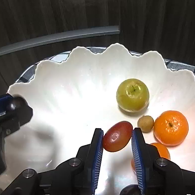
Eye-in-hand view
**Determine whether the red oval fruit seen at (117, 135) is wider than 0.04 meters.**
no

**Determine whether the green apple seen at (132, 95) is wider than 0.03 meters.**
yes

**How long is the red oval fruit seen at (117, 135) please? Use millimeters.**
29 millimeters

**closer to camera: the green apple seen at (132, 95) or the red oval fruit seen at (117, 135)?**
the red oval fruit

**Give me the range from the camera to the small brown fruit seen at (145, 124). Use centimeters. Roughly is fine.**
20 centimeters

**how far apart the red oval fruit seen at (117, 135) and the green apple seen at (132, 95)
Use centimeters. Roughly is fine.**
10 centimeters

